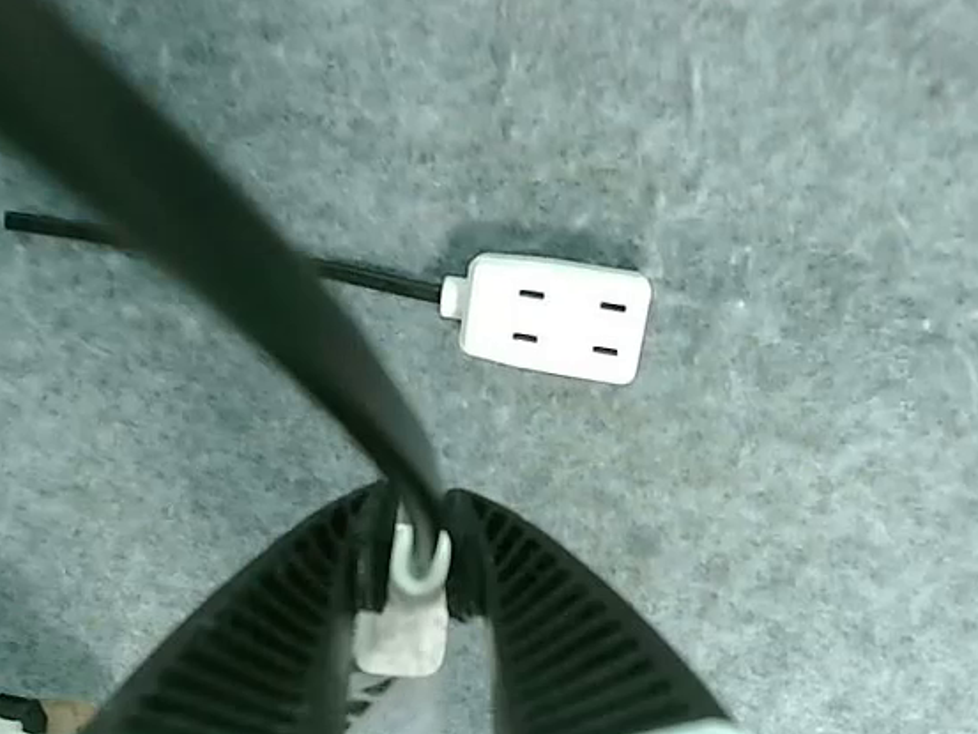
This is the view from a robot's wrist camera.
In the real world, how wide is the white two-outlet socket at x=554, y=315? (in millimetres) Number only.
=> 30
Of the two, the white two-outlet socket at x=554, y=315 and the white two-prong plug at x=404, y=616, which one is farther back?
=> white two-outlet socket
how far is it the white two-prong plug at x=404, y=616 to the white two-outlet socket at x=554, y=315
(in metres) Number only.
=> 0.110
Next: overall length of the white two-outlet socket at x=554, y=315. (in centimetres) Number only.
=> 5.7
